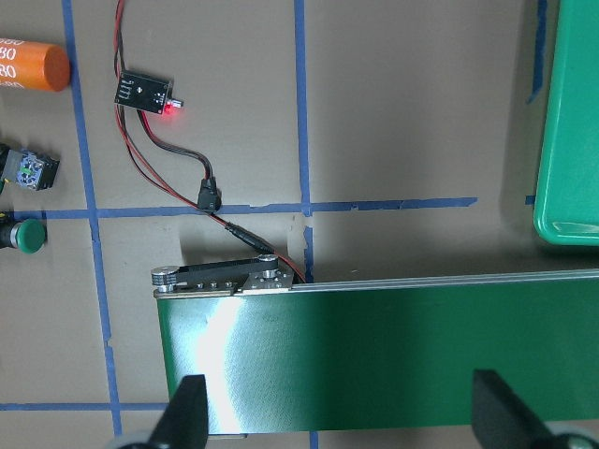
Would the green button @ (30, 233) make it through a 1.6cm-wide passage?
No
